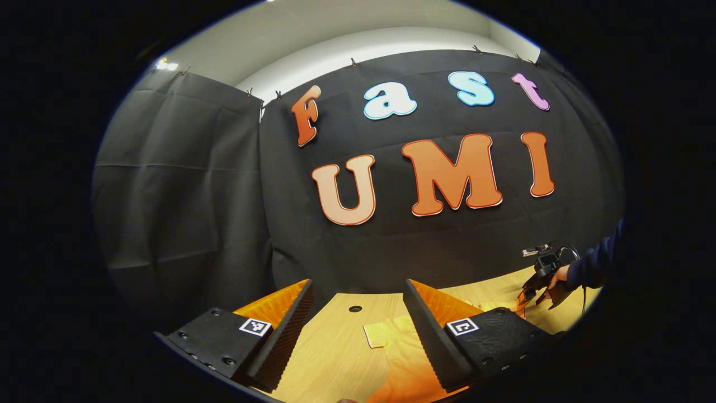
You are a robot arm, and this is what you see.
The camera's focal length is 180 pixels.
Tell me the distance between pixel 334,314 and pixel 505,191. (Unit: cm) Reply in plain English. -> Pixel 334,314 and pixel 505,191 are 90.4 cm apart.
How far is pixel 507,176 to pixel 383,165 (cm)? Reply in plain English. -> The estimated distance from pixel 383,165 to pixel 507,176 is 54.2 cm.
When you look at this picture and think about how far things are from the camera, which would you say is nearer, pixel 334,314 or pixel 332,183? Reply in plain English. -> Of pixel 334,314 and pixel 332,183, the one in front from the camera's view is pixel 334,314.
